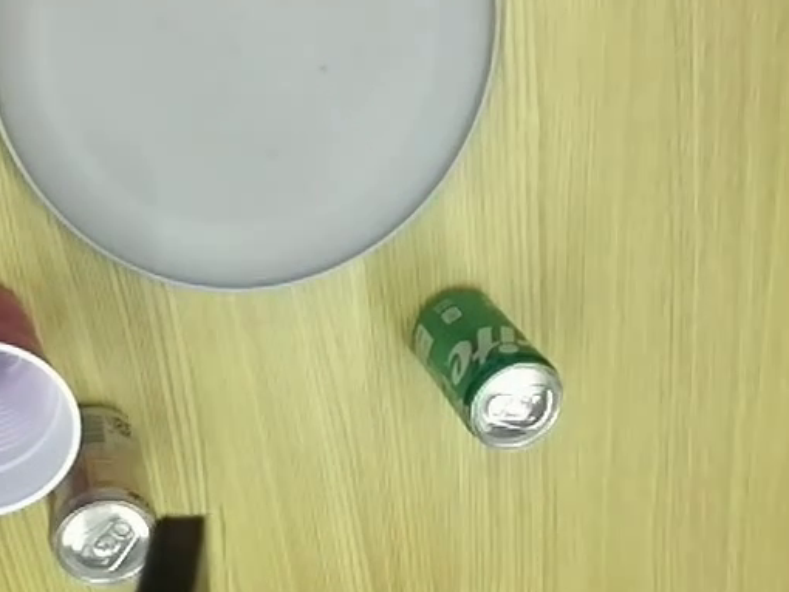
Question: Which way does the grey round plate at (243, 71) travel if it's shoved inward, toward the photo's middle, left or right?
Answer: right

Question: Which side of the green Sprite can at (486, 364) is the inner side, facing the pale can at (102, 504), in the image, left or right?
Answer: left

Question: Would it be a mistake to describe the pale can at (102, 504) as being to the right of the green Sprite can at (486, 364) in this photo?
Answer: yes

